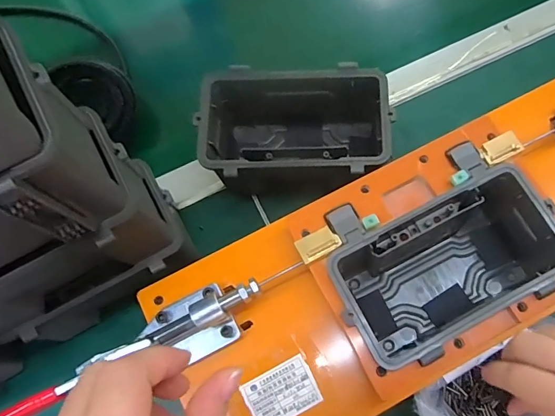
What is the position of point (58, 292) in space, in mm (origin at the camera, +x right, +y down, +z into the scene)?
(-176, 72, 364)

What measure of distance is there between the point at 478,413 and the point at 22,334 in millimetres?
370

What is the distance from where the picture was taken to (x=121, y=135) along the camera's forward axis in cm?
49.8

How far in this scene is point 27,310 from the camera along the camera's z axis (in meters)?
0.352

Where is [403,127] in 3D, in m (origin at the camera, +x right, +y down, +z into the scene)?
(0.144, -0.090, 0.460)

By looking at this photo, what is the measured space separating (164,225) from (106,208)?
0.088 metres

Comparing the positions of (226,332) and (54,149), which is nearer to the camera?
(54,149)

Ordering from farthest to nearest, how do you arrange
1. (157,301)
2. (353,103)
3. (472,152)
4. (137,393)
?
1. (353,103)
2. (157,301)
3. (472,152)
4. (137,393)

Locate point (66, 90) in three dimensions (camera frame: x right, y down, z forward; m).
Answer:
(-0.228, -0.126, 0.526)

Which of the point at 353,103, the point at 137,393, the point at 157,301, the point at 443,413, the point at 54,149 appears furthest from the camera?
the point at 353,103

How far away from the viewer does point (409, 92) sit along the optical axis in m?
0.464

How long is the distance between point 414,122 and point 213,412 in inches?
15.07

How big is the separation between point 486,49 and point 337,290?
356 mm

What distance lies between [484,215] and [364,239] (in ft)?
0.458

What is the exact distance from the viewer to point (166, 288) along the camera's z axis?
35.5 centimetres

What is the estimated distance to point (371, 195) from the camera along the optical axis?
327 mm

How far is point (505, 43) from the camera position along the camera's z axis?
47.2 centimetres

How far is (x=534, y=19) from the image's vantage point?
47.4cm

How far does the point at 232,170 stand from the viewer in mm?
381

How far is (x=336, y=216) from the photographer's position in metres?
0.317

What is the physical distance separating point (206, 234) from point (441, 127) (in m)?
0.283

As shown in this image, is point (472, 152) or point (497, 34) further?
point (497, 34)

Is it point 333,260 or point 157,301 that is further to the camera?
point 157,301
